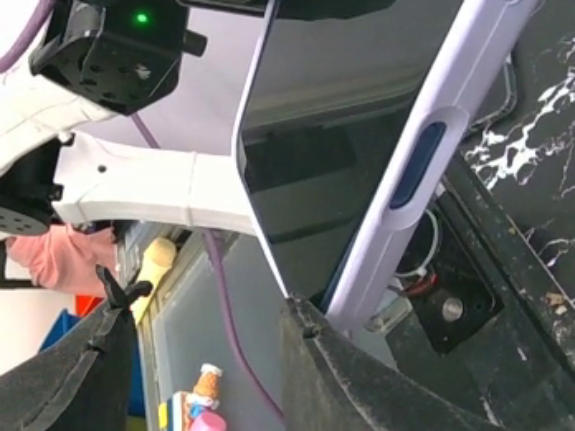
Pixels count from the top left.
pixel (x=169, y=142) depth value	0.826 metres
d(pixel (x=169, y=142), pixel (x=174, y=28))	0.555 metres
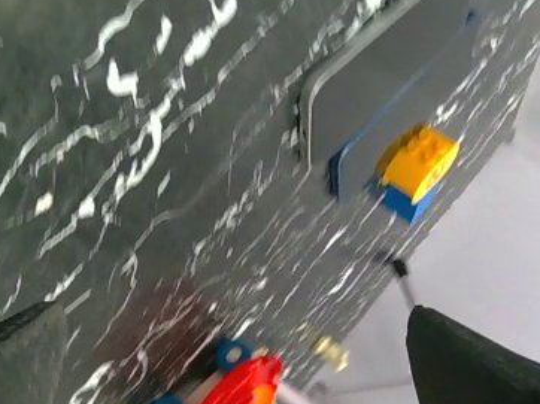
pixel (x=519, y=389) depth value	0.091 metres
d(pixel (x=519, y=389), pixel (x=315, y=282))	0.435 metres
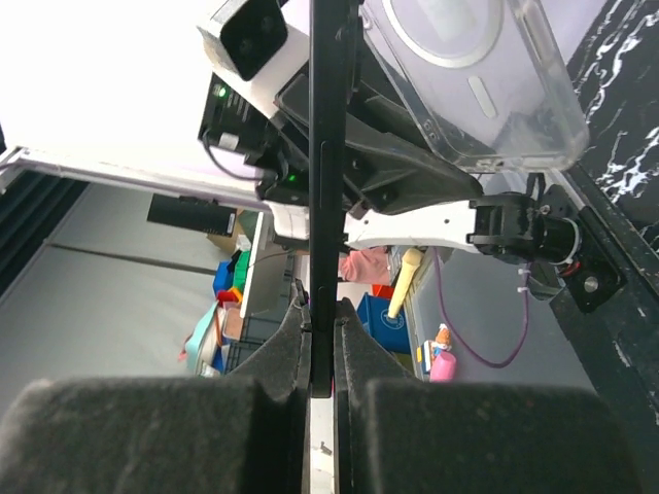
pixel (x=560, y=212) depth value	0.579 metres
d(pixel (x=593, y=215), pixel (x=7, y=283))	3.570 metres
